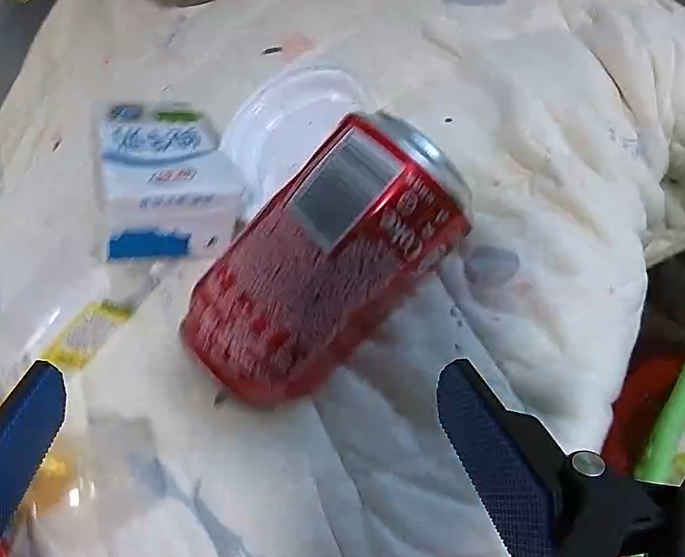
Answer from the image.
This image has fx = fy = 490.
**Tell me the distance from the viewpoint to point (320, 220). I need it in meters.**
0.157 meters

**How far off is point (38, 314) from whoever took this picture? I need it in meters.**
0.315 meters

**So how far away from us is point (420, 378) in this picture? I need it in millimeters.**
192 millimeters

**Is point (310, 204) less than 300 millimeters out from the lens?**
yes

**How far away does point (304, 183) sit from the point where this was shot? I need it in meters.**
0.164 meters

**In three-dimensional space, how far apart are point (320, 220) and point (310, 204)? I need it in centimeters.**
0.7 centimeters

